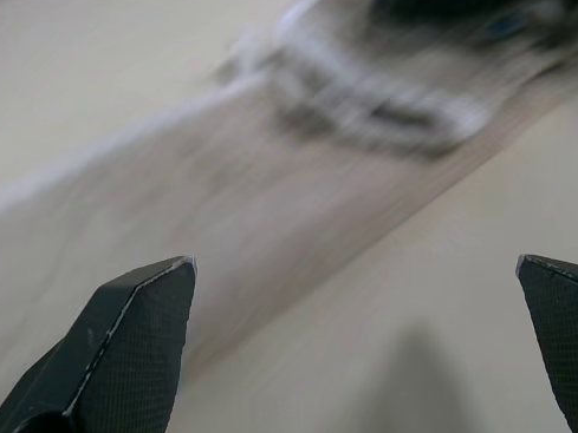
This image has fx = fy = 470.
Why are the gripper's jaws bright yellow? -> The gripper's jaws aren't yellow; they are black or very dark grey.
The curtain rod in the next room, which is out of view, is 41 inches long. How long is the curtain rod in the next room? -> 41 inches
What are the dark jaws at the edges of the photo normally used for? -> Gripping and holding objects
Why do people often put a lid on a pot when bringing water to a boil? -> A lid traps heat and steam, so the water boils sooner.
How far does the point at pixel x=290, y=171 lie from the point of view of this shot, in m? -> 0.172 meters
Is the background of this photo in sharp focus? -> No, the background is quite blurry, while the nearby jaws are clearer.
